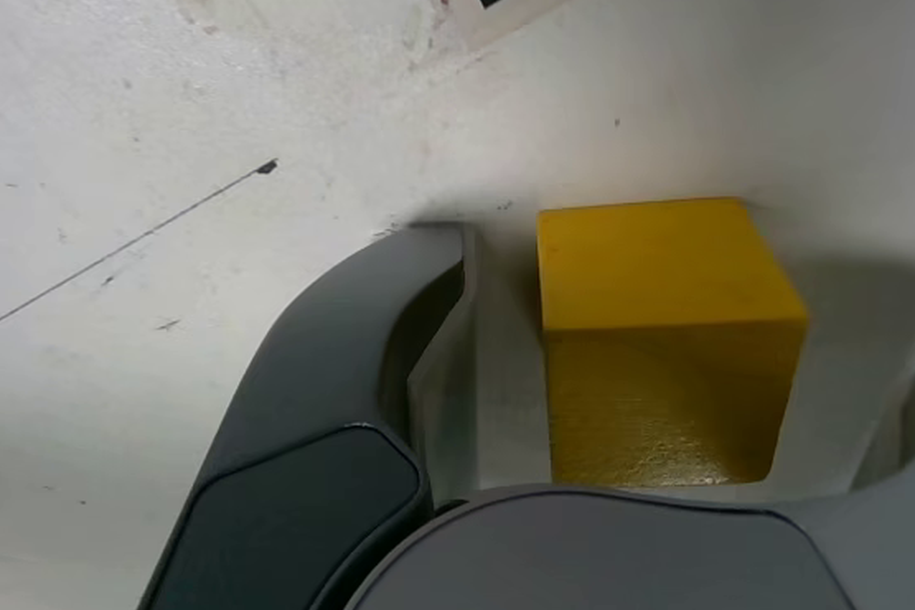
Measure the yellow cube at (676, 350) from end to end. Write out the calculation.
True size ≈ 5.4 cm
Opposite edges: (667, 201), (685, 486)
Size in pixels = √((685 - 667)² + (486 - 201)²) = 286 px
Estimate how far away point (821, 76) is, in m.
0.11
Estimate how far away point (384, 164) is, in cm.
12.7
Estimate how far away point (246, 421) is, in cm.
8.0
